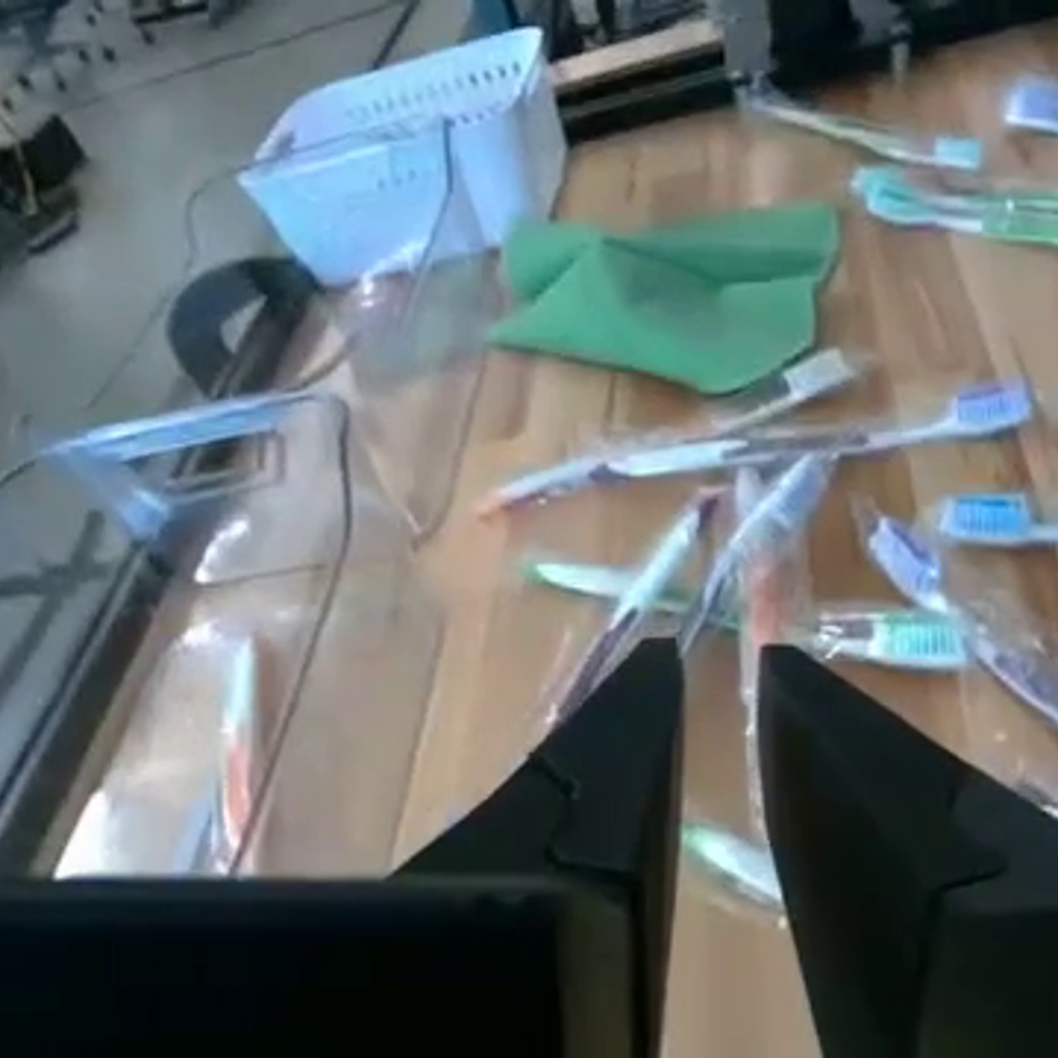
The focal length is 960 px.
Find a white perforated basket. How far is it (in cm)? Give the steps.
Pixel: (351, 201)
Opposite edges: (262, 209), (561, 121)
Size in pixels = √((561 − 262)² + (209 − 121)²) = 312 px
Real size ≈ 20.5 cm
Distance = focal length × real size ÷ size in pixels = 960 × 20.5 ÷ 312 = 63.1 cm
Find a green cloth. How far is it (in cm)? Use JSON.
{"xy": [677, 304], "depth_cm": 48.3}
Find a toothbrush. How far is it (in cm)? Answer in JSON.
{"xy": [977, 518], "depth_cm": 34.2}
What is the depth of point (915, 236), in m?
0.498
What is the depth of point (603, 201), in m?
0.634
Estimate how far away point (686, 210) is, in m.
0.590
